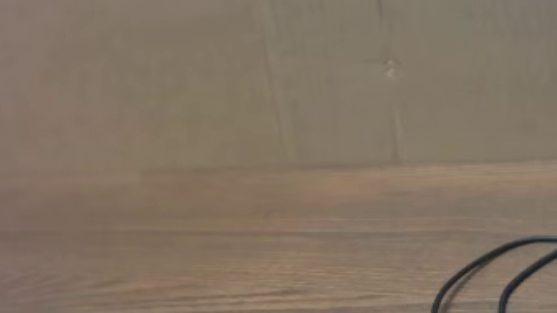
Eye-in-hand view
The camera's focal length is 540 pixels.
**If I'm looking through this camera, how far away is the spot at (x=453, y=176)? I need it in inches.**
Approx. 22.8 inches

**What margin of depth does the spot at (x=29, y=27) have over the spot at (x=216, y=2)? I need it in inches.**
Approx. 5.2 inches

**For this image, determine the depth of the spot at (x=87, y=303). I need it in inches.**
Approx. 19.7 inches

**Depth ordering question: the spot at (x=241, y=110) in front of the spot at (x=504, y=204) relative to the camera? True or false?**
False

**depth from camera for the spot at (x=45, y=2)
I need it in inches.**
Approx. 30.3 inches

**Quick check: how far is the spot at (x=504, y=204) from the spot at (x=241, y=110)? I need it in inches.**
Approx. 13.9 inches

